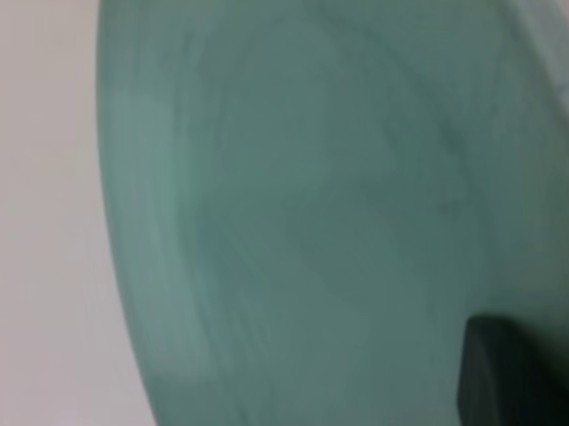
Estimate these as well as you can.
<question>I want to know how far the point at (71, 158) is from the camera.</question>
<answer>Roughly 30.6 cm from the viewpoint.</answer>
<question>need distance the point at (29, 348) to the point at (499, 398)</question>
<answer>Close to 26.1 cm.</answer>
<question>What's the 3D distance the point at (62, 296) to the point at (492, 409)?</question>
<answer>roughly 25.2 cm</answer>
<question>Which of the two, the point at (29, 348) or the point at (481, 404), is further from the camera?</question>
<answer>That would be the point at (29, 348).</answer>
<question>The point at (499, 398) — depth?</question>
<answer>The point at (499, 398) sits about 9.6 cm away.</answer>
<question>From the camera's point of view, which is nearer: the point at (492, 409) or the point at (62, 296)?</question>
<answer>I'd say the point at (492, 409).</answer>
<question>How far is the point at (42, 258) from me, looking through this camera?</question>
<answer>Its depth is about 30.5 cm.</answer>
